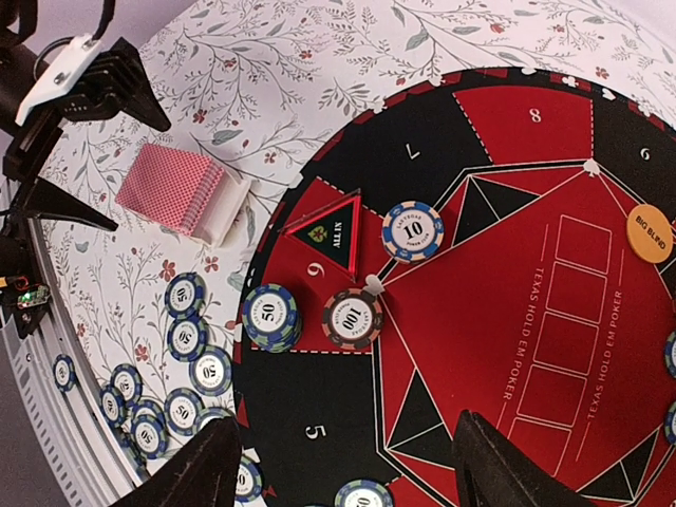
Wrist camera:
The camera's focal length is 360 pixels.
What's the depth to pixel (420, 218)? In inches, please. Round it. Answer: 9 inches
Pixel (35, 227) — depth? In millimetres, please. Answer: 351 millimetres
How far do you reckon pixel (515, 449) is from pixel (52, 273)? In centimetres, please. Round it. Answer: 45 centimetres
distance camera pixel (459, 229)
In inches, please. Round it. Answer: 10 inches
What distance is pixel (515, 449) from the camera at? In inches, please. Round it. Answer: 3 inches
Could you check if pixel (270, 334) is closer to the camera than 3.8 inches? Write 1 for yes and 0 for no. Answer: 0
